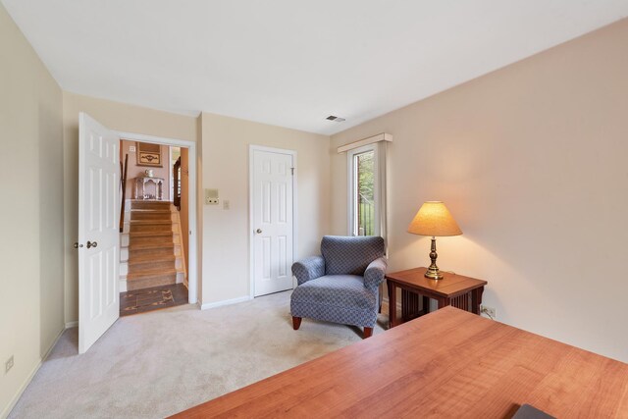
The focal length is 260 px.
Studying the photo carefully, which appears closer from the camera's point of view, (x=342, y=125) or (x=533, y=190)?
(x=533, y=190)

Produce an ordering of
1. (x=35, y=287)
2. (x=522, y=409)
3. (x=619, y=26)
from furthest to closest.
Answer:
(x=35, y=287) → (x=619, y=26) → (x=522, y=409)

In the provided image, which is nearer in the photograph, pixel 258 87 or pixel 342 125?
pixel 258 87

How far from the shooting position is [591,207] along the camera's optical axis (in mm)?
1646

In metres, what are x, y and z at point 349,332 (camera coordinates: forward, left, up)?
(2.40, -0.34, -1.15)

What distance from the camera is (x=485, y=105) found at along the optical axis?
2.16m

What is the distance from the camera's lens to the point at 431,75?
2.18 meters

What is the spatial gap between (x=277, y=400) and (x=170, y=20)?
2038 mm

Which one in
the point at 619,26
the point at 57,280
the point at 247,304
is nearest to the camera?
the point at 619,26

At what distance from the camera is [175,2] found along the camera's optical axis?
1.43 meters

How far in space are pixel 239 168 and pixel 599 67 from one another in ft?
10.5

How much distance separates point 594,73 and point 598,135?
407mm

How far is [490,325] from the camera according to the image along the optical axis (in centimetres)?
105

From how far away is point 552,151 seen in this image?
1.80 metres

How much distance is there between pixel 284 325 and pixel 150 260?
111 inches

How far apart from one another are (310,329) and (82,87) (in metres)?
3.15

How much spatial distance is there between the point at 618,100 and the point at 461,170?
3.19 feet

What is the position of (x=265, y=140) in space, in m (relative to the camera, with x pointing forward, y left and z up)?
(3.41, 0.65, 0.92)

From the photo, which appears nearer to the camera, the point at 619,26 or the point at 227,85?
the point at 619,26

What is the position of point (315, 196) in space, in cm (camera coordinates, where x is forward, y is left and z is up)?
(386, -2, 19)

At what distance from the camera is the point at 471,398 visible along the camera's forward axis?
2.16 feet

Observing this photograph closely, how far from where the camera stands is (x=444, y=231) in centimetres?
209

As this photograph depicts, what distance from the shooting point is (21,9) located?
1481 millimetres
